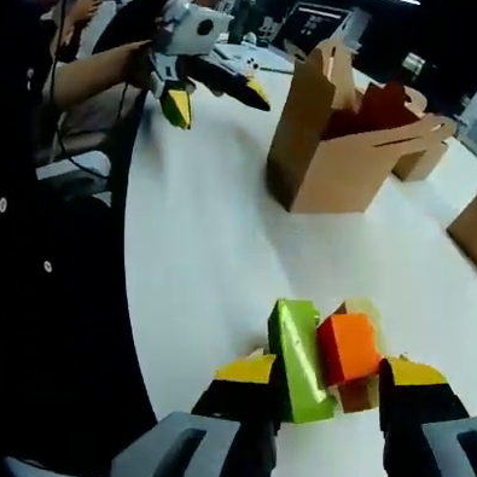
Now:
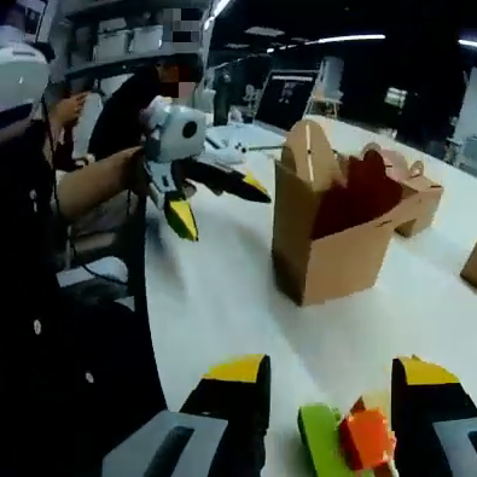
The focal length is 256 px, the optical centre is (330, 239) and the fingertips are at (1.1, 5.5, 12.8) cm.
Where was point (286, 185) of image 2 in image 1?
[305, 84]
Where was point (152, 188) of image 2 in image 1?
[154, 77]
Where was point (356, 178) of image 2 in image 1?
[371, 105]
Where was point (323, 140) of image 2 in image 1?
[346, 62]
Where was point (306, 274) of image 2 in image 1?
[303, 176]
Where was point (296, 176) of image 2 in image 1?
[320, 71]
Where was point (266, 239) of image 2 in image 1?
[263, 145]
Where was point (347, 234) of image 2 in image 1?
[361, 139]
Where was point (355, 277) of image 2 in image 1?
[349, 196]
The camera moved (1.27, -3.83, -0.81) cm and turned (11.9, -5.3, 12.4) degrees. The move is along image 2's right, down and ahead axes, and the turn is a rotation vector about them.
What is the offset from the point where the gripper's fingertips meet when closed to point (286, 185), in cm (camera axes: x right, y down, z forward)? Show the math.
In image 1: (305, 84)
Lens distortion: too large to triangulate
Depth ≈ 22.3 cm
Right of the camera = (x − centre x) × depth / focal length = (286 − 330) × 22.3 / 256 = -3.8 cm
Down from the camera = (y − centre y) × depth / focal length = (185 − 239) × 22.3 / 256 = -4.7 cm
Offset = (right, down, depth) − fingertips = (-3.8, -4.7, 22.3) − (1.1, 5.5, 12.8) = (-4.9, -10.2, 9.5) cm
Between the fingers? no
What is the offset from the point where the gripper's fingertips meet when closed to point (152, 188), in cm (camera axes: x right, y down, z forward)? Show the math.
In image 1: (154, 77)
Lens distortion: too large to triangulate
Depth ≈ 23.7 cm
Right of the camera ≈ -20.4 cm
Down from the camera ≈ -5.8 cm
Offset = (right, down, depth) − fingertips = (-20.4, -5.8, 23.7) − (1.1, 5.5, 12.8) = (-21.5, -11.3, 10.9) cm
Between the fingers? no
